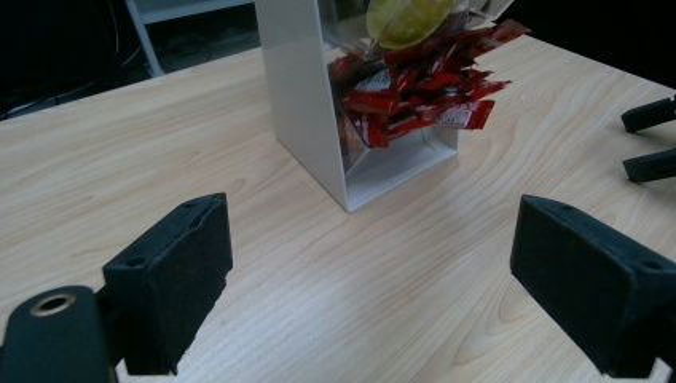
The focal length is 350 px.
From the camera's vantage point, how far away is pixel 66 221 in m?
0.28

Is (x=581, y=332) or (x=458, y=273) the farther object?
(x=458, y=273)

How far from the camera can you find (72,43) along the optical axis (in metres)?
1.28

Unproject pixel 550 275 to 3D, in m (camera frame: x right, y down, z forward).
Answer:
(0.050, 0.020, 0.080)

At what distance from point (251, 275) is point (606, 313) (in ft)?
0.72

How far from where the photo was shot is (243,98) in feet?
1.34

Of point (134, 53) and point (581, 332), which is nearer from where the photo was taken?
point (581, 332)

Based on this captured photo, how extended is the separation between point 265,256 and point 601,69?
0.52m

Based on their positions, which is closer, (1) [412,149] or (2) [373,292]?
(2) [373,292]

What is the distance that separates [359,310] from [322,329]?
1.08 inches

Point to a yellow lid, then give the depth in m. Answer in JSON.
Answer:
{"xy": [407, 19], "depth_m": 0.189}

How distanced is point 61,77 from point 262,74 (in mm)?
1408

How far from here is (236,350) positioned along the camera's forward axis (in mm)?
213

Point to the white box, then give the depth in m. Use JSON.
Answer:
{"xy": [308, 96], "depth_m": 0.256}

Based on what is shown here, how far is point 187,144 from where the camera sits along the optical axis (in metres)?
0.35

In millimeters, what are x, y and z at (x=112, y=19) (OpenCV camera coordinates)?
(-971, -741, 1483)

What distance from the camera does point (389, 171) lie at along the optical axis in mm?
322

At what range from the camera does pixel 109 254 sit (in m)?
0.26

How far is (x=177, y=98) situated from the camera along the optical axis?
407 millimetres
